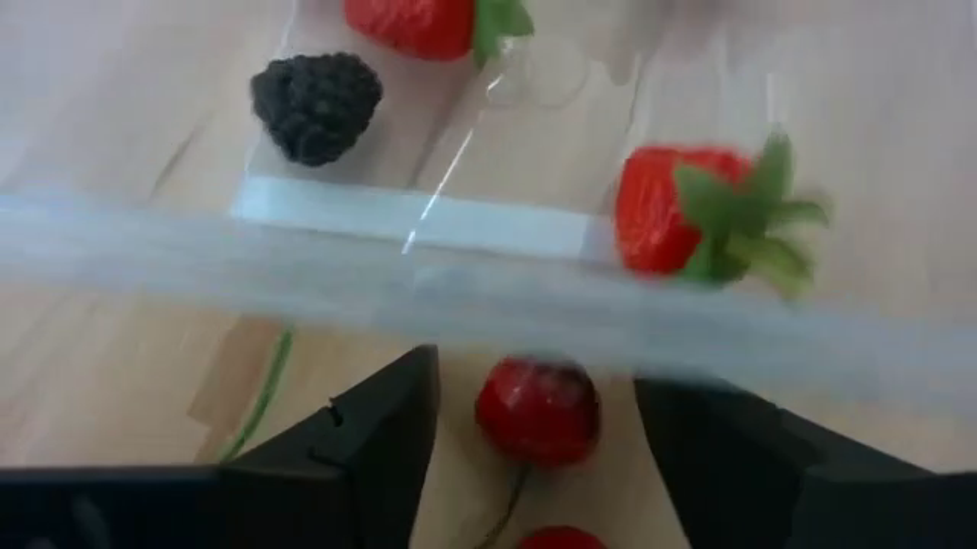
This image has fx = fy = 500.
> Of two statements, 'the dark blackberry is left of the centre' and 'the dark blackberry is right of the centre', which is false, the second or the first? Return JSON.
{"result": "the second"}
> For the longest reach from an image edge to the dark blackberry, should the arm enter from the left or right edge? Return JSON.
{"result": "right"}
